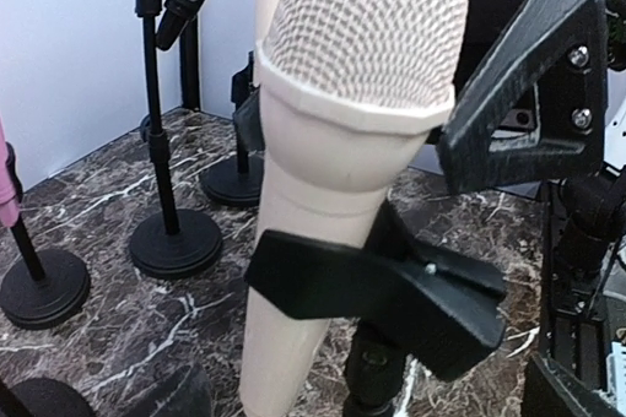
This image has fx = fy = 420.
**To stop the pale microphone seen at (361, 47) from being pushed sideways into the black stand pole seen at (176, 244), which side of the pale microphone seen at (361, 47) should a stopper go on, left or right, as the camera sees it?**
left

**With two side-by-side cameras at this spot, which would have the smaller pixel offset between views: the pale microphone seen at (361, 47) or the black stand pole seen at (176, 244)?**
the black stand pole

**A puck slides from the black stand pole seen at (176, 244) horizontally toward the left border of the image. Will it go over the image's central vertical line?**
no

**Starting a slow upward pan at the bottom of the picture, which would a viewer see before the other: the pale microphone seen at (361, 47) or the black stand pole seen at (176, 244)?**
the black stand pole

